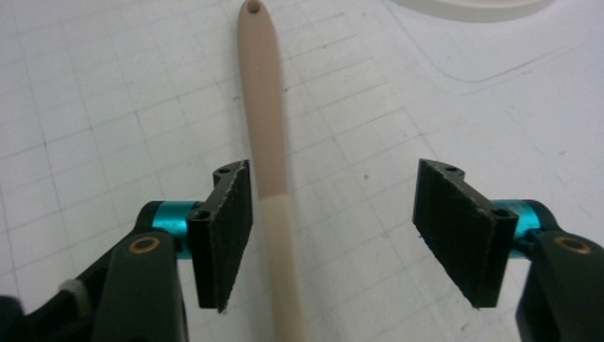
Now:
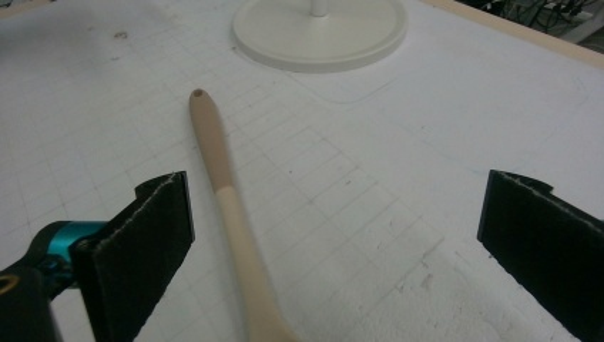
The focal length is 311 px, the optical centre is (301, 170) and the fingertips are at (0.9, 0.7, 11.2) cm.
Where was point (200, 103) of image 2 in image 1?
[256, 27]
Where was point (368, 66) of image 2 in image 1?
[505, 23]
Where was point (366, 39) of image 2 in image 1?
out of view
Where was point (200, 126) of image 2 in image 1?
[250, 67]
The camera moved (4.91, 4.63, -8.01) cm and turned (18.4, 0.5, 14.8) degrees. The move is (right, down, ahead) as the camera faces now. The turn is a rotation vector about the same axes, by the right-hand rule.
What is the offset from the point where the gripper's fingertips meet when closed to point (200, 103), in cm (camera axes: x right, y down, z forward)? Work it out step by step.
Same point in image 1: (256, 27)
Lens distortion: small
Without the rotation = (256, 27) rotated by (-18.4, -0.5, -14.8) degrees = (237, 149)
Disparity in y = 149 − 103 = 46 px
Pixels from centre = 149 − 170 = -21 px
Depth = (focal length × move down − pixels from centre × move ahead) / disparity = (311 × 4.63 − (-21) × (-8.01)) / 46 = (1439.93 − 168.21) / 46 = 1271.72 / 46 = 27.6 cm
Right of the camera = (x − centre x) × depth / focal length = (200 − 301) × 27.6 / 311 = -9.0 cm
Down from the camera = (y − centre y) × depth / focal length = (103 − 170) × 27.6 / 311 = -5.9 cm
From the fingertips = (right, down, depth) − fingertips = (-9.0, -5.9, 27.6) − (0.9, 0.7, 11.2) = (-9.9, -6.6, 16.4) cm
If I closed now, would that point be between the fingertips? no
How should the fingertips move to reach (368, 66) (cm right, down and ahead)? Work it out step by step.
Same point in image 1: (505, 23)
Lens distortion: small
Without the rotation = (505, 23) rotated by (-18.4, -0.5, -14.8) degrees = (452, 92)
Disparity in x = 452 − 368 = 84 px
Pixels from centre = 452 − 301 = 151 px
Depth = (focal length × move right − pixels from centre × move ahead) / disparity = (311 × 4.91 − 151 × (-8.01)) / 84 = (1527.01 − (-1209.51)) / 84 = 2736.52 / 84 = 32.6 cm
Right of the camera = (x − centre x) × depth / focal length = (368 − 301) × 32.6 / 311 = 7.0 cm
Down from the camera = (y − centre y) × depth / focal length = (66 − 170) × 32.6 / 311 = -10.9 cm
From the fingertips = (right, down, depth) − fingertips = (7.0, -10.9, 32.6) − (0.9, 0.7, 11.2) = (6.1, -11.6, 21.4) cm
If I closed now, would that point be between the fingertips? no
